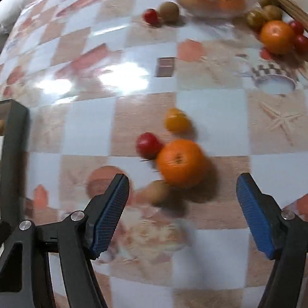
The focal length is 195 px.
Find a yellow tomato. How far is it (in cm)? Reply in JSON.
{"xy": [176, 120], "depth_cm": 16.1}
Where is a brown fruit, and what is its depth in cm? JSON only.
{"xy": [158, 191], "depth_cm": 14.1}
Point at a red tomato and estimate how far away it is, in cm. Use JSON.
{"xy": [151, 16], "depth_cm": 20.8}
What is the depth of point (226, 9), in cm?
17.8
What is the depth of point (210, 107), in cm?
17.8
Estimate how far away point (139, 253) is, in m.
0.15
